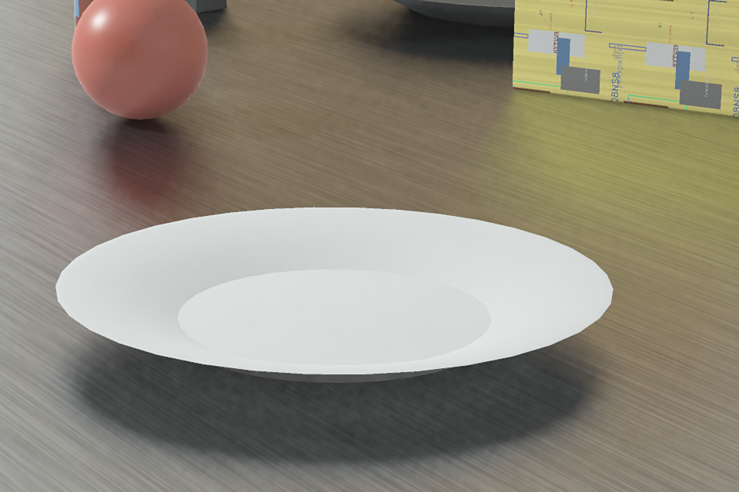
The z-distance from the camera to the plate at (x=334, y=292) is 74.4 cm.
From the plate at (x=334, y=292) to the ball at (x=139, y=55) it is 28.2 cm.
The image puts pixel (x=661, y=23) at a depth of 105.2 cm.
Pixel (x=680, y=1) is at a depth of 104.4 cm.
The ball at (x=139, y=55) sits 98.6 cm from the camera.
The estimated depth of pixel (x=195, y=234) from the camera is 77.7 cm.
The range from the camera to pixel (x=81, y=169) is 92.7 cm.
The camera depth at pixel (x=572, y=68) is 108.3 cm.
